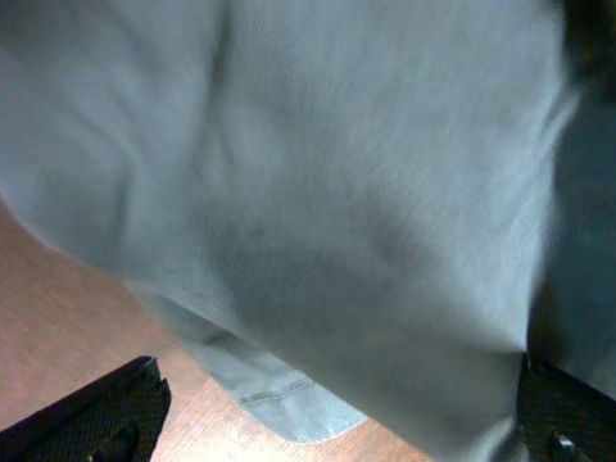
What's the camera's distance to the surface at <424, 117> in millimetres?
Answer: It's 138 millimeters away.
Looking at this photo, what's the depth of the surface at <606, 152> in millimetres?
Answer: I'd say 136 millimeters.
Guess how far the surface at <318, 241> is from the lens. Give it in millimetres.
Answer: 145 millimeters or so.
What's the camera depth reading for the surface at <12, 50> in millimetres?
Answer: 142 millimeters.
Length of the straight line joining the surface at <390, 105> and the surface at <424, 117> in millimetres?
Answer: approx 12 millimeters
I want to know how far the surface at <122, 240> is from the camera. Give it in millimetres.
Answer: The surface at <122, 240> sits about 154 millimeters away.
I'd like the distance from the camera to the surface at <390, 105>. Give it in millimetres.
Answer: I'd say 138 millimeters.
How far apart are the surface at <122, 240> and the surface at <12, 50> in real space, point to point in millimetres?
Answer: It's about 70 millimeters.
